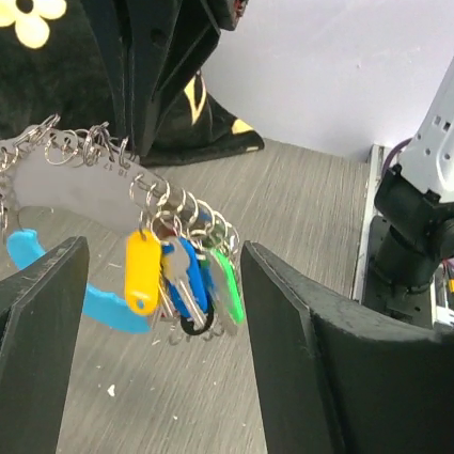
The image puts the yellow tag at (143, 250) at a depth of 9 inches.
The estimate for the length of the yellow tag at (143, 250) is 2 inches.
